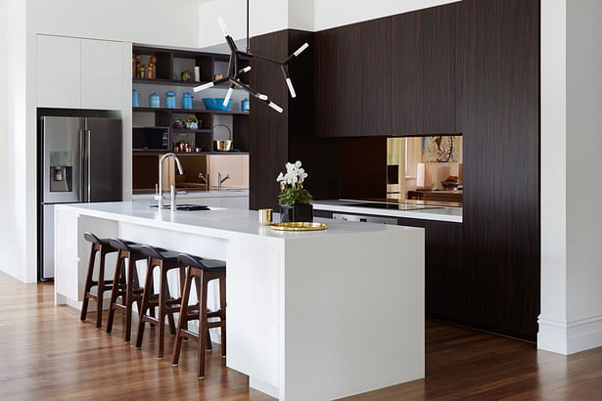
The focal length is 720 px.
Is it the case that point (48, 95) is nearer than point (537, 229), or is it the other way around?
point (537, 229)

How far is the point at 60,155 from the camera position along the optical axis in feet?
24.1

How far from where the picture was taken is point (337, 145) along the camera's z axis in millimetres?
7207

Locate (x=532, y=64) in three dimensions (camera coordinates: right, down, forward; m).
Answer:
(1.54, -0.91, 4.83)

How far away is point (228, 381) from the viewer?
13.4 feet

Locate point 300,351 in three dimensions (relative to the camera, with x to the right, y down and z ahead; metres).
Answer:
(0.00, 0.77, 3.68)

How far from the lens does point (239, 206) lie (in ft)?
28.6

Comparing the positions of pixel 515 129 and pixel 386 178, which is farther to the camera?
pixel 386 178

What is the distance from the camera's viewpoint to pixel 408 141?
25.0 ft

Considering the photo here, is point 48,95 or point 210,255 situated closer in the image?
point 210,255

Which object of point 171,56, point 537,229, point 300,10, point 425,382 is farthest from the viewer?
point 171,56

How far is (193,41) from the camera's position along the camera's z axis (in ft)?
27.1

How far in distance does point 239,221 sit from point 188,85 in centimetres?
462

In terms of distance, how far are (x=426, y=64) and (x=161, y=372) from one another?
3224 mm

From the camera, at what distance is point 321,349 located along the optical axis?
3.76m

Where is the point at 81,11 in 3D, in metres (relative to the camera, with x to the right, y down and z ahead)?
(-2.27, -1.96, 7.50)

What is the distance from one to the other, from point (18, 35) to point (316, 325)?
5276mm

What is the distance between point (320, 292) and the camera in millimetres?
3748

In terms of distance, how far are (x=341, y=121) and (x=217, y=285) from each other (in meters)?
2.43

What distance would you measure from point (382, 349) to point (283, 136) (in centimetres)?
327

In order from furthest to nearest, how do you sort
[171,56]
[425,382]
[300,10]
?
[171,56], [300,10], [425,382]

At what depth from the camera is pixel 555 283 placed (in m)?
4.74

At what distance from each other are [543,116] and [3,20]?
5.90 meters
